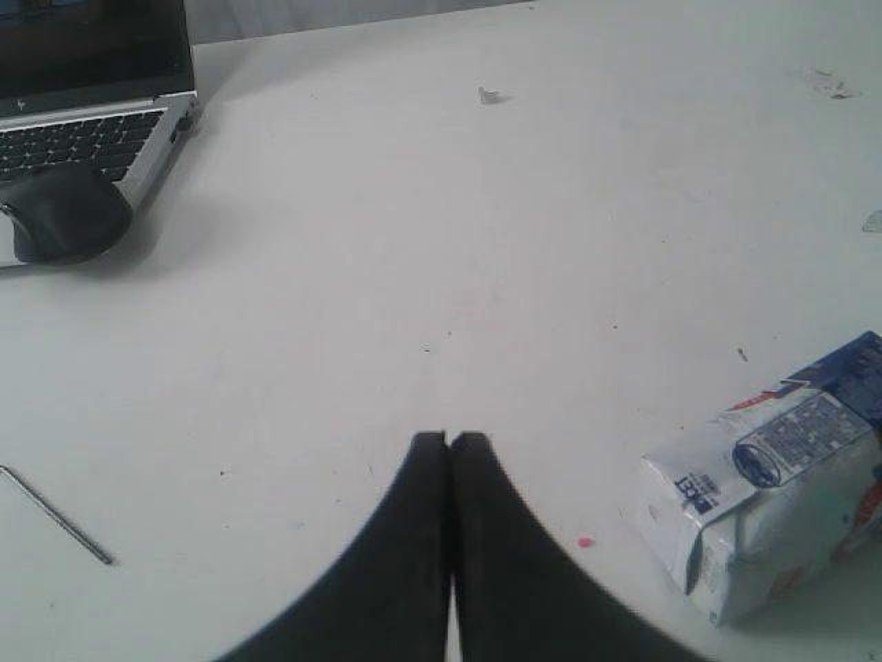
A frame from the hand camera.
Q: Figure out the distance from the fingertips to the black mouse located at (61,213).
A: 36.2 cm
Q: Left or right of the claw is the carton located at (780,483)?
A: right
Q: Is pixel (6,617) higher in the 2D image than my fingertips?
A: no
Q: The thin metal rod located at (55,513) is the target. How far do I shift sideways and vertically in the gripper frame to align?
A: 16.1 cm left; 11.1 cm down
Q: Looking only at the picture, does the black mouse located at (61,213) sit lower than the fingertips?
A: no
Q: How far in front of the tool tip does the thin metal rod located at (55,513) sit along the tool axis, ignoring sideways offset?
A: 13.5 cm
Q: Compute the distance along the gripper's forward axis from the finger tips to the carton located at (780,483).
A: 6.0 cm
